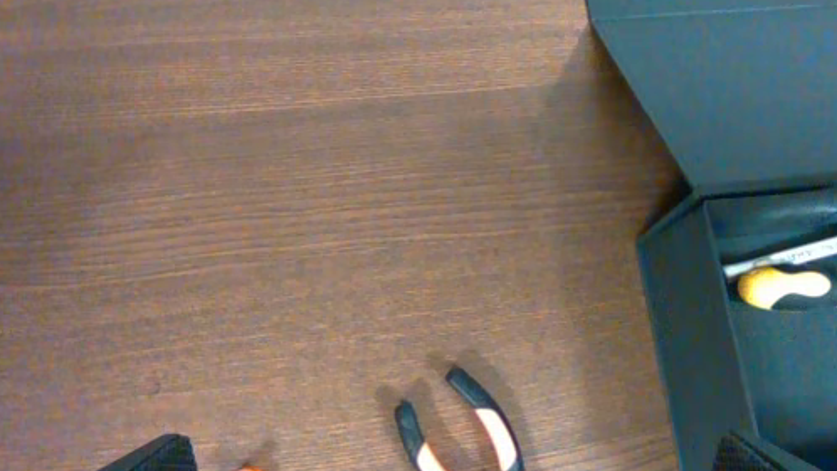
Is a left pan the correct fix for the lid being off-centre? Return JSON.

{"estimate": "no"}

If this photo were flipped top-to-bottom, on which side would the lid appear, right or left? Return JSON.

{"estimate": "right"}

